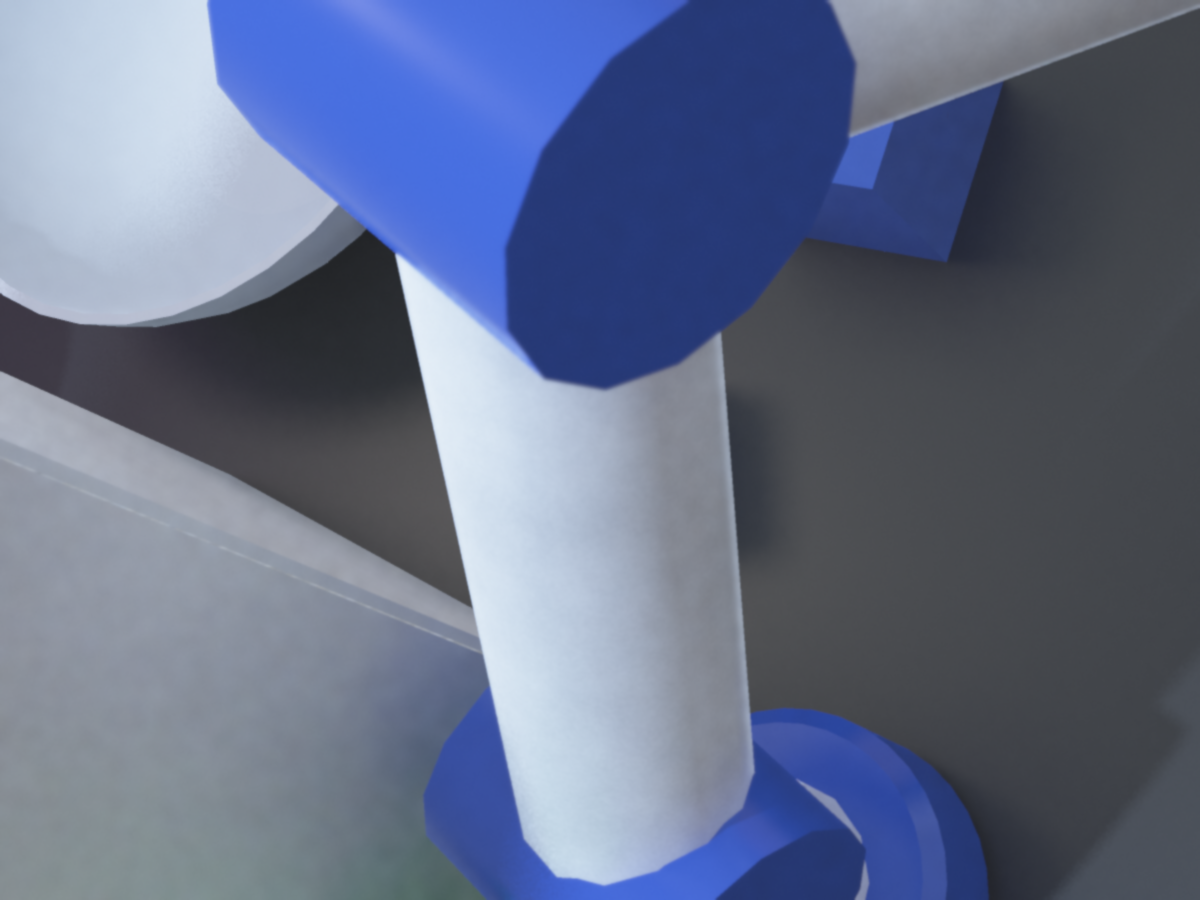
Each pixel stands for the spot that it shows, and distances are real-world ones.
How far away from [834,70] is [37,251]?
1.385 ft

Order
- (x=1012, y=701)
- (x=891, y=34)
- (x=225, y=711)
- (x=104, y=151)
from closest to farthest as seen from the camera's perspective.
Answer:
(x=891, y=34), (x=225, y=711), (x=1012, y=701), (x=104, y=151)

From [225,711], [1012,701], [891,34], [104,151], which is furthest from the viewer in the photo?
[104,151]

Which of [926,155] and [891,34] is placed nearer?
[891,34]

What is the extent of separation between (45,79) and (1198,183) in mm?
347

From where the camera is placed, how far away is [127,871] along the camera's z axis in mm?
462

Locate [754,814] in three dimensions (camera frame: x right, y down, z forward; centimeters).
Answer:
(2.9, 6.8, 45.8)

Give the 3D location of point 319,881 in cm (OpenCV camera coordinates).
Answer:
(-5.9, 9.1, 51.2)

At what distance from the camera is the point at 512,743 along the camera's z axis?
0.44 m

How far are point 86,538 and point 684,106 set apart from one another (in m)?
0.16

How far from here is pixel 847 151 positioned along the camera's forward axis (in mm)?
567

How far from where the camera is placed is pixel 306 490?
2.221 feet

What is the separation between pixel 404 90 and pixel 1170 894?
1.008ft

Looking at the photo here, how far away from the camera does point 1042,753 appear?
556 mm

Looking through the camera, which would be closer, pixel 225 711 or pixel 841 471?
pixel 225 711

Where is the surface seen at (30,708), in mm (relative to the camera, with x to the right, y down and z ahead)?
(-99, 45, 425)

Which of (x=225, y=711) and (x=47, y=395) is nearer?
(x=225, y=711)

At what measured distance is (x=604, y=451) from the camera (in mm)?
359

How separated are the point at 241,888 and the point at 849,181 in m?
0.21

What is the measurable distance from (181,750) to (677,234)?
0.19m

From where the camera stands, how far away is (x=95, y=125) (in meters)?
0.73

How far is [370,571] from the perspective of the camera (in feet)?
1.86

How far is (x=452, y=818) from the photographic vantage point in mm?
482
